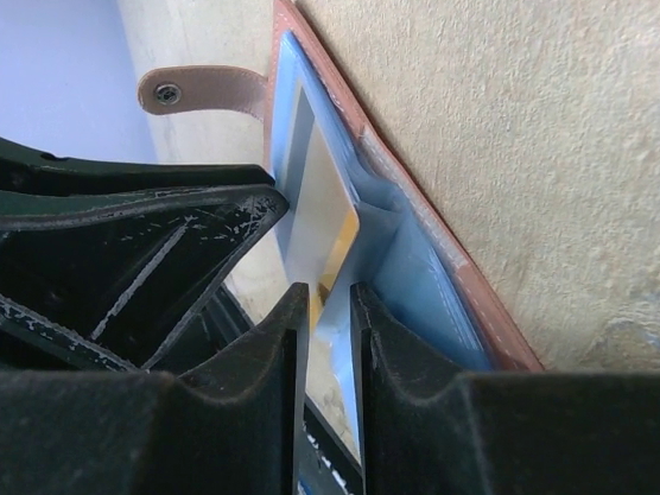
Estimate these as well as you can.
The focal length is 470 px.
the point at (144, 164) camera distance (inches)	6.9
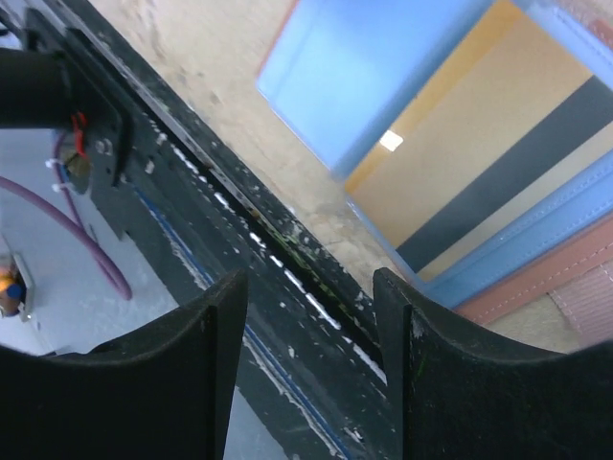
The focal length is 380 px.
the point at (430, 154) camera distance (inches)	5.4
